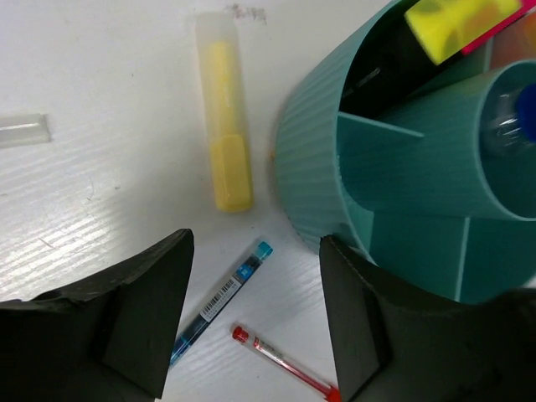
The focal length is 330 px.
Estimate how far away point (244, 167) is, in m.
0.195
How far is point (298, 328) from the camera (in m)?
0.226
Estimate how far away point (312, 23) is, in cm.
22.4
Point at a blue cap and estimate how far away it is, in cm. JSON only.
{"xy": [525, 105], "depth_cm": 12.0}
